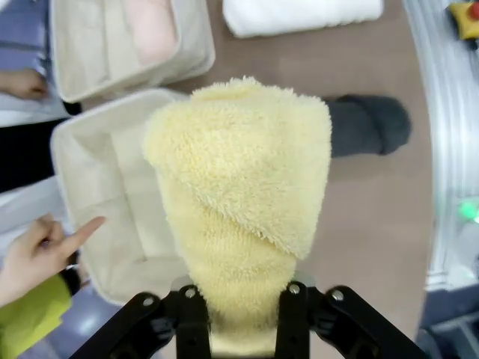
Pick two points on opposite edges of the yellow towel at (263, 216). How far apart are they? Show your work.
True span ≈ 5.7 cm
Edge pixels: (168, 216), (317, 216)
Span in pixels = 317 - 168 = 149 px
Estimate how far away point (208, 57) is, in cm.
37.8
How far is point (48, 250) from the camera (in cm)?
28.6
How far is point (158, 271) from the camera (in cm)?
44.0
